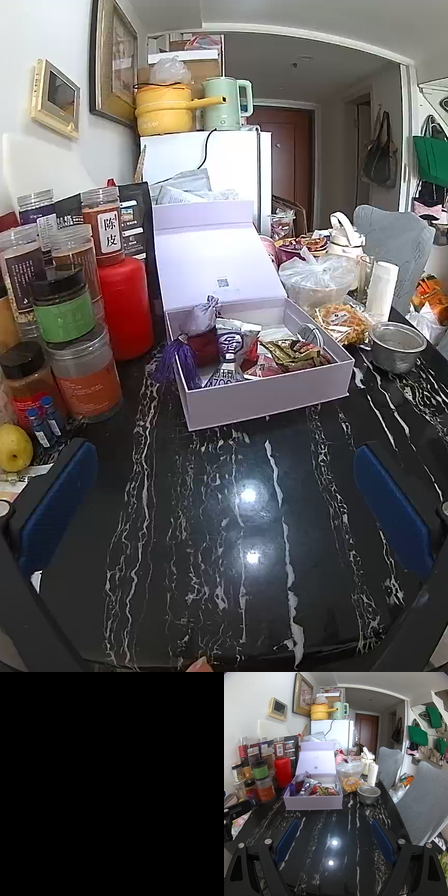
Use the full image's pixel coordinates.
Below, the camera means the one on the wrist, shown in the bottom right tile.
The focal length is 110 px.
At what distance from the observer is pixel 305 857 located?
21.2 centimetres

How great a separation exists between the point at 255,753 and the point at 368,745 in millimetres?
4014

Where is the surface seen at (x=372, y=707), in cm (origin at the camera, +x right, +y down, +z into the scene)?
(112.0, -236.2, 248.3)

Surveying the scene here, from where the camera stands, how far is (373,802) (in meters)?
0.412

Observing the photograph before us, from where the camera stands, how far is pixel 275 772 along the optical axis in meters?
0.462

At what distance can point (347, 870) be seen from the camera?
0.184 m

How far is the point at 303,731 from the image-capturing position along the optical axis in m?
0.786

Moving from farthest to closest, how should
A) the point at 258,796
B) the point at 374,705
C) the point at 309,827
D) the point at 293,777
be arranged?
the point at 374,705 → the point at 293,777 → the point at 258,796 → the point at 309,827

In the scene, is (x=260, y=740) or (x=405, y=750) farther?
(x=405, y=750)

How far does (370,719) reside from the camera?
3.323 metres

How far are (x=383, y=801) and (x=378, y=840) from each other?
1.310ft

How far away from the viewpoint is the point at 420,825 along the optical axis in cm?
39.4

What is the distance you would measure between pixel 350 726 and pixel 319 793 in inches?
39.61

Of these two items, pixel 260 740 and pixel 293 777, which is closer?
pixel 260 740

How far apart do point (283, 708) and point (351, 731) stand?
2.558 ft

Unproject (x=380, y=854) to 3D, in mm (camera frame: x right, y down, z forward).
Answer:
(120, 186, 219)

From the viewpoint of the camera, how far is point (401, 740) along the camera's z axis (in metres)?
1.761
